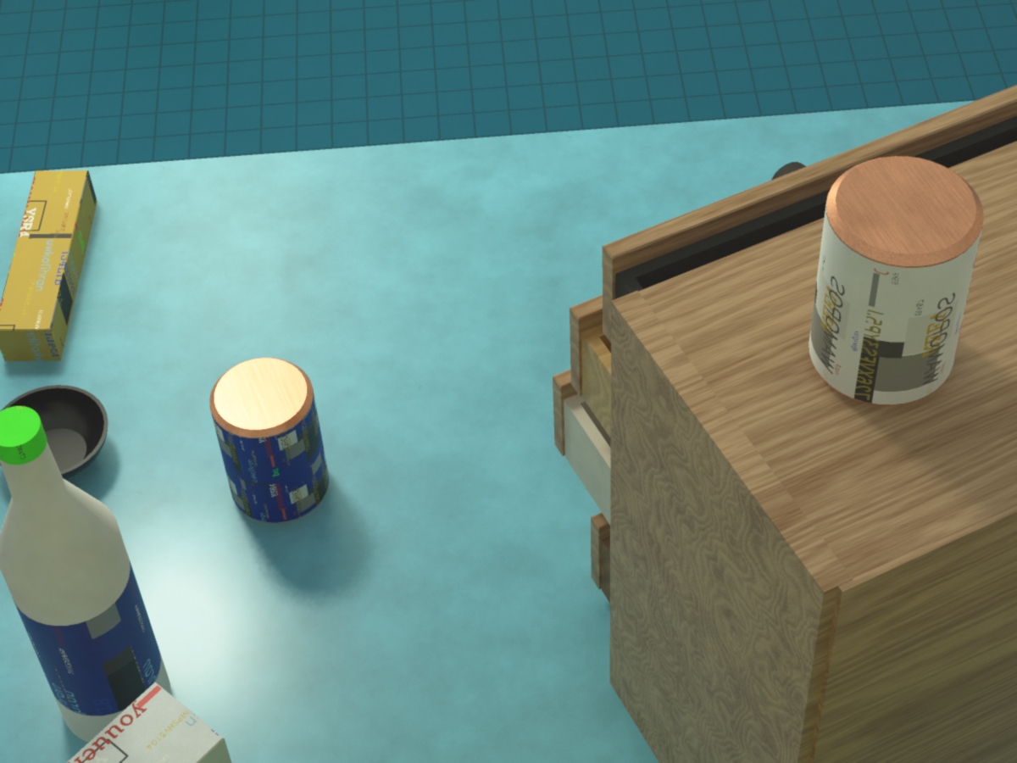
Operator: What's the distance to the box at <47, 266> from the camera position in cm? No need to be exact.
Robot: 155
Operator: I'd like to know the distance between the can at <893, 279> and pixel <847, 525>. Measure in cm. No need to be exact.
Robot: 12
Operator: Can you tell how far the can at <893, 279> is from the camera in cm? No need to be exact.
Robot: 90
